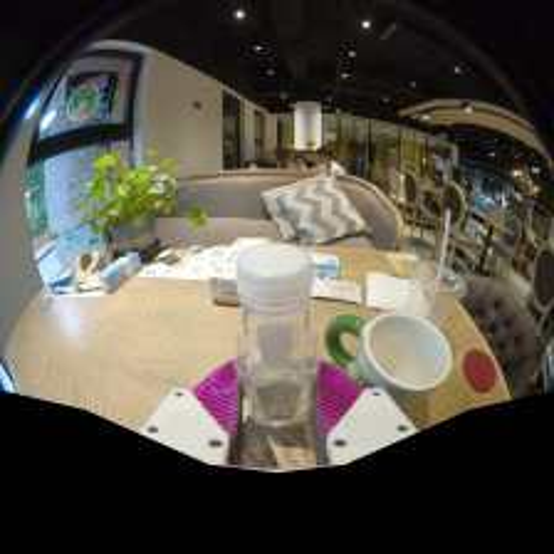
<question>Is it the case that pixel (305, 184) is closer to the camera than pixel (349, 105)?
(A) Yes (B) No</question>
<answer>(A)</answer>
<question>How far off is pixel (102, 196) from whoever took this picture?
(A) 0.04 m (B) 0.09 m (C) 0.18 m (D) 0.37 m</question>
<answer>(D)</answer>
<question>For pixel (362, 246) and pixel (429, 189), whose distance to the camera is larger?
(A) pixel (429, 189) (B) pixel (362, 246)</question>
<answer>(A)</answer>
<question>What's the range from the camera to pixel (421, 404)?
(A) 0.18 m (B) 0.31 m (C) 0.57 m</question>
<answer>(A)</answer>
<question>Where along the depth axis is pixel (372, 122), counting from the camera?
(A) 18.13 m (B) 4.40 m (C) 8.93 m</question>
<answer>(B)</answer>
